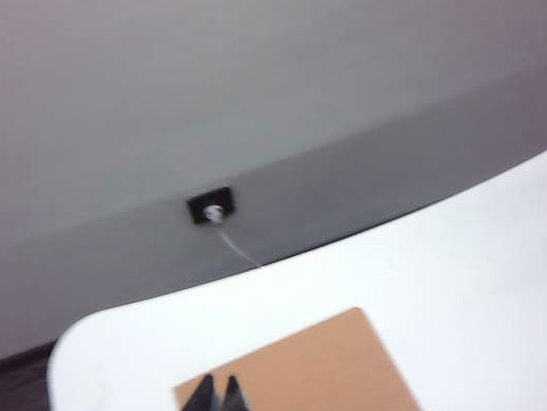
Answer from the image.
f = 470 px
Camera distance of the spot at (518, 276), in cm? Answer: 44.8
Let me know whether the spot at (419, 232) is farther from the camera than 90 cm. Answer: no
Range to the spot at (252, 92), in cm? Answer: 73.6
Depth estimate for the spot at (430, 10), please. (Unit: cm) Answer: 74.5
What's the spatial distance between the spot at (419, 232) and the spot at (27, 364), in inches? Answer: 41.4
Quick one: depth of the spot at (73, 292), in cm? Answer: 97.3
